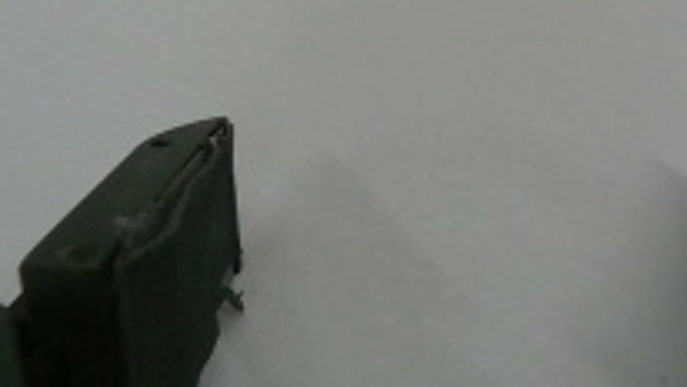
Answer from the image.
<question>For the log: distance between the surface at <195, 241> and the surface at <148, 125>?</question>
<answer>4.9 cm</answer>
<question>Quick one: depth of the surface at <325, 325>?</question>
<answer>10.5 cm</answer>
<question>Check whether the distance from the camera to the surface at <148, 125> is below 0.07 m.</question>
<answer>no</answer>
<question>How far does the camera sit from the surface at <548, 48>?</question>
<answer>12.0 cm</answer>
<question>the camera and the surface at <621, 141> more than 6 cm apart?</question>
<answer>yes</answer>
